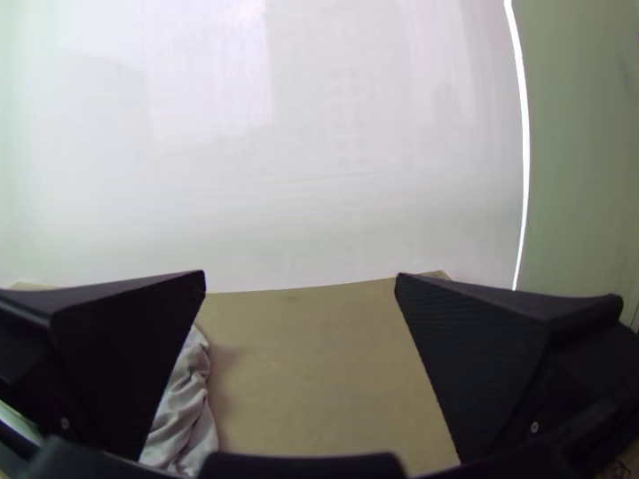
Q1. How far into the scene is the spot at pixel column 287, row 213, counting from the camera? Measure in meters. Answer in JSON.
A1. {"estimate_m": 0.593}

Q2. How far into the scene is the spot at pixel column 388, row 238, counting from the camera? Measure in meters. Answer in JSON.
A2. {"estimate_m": 0.625}

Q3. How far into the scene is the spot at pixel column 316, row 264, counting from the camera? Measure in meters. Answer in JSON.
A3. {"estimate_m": 0.630}

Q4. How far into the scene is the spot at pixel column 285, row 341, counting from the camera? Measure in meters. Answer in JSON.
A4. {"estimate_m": 0.452}

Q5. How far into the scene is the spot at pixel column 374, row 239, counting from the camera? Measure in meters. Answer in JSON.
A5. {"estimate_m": 0.623}

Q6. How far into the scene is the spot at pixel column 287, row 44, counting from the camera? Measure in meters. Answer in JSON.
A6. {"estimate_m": 0.488}

